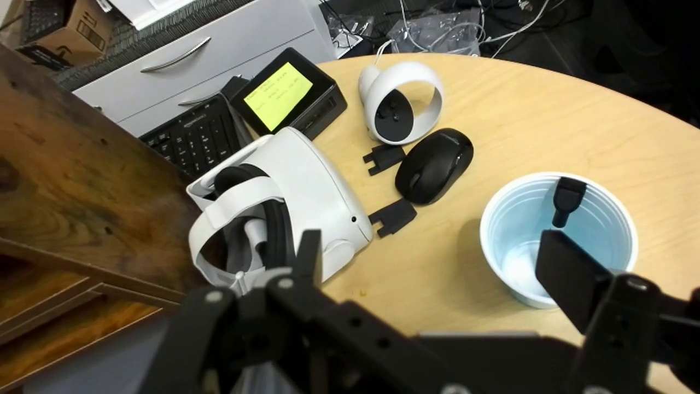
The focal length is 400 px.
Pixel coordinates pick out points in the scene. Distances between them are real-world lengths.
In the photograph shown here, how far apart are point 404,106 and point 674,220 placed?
0.287 m

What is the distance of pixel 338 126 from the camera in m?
0.527

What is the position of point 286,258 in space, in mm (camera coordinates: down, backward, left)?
(55, -367, 61)

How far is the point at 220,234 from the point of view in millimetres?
469

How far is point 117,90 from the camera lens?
116.3cm

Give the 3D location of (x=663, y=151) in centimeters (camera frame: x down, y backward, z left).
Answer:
(-4.5, -39.0, -30.1)

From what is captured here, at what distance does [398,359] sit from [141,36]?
124.7cm

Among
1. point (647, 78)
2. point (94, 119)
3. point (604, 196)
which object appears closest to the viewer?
point (604, 196)

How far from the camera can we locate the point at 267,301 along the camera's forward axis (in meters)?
0.111

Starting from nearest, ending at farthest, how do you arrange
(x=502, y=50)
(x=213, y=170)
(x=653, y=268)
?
(x=653, y=268)
(x=213, y=170)
(x=502, y=50)

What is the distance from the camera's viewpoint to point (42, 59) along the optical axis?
1.088 meters

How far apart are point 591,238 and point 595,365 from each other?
26.4cm

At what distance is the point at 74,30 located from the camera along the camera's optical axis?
41.02 inches

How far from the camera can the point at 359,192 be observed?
47.3 centimetres

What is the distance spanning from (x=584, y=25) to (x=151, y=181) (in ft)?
4.767

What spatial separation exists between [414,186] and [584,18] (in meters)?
1.303

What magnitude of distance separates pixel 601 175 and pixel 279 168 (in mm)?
322

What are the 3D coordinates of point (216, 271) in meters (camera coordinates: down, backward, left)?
(0.077, -0.420, 0.143)

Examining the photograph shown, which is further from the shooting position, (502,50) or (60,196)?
(502,50)

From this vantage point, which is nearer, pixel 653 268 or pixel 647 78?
pixel 653 268

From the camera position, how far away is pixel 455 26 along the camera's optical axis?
1.462 meters

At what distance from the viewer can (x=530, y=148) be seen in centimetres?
43.3

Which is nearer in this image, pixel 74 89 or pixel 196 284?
pixel 196 284
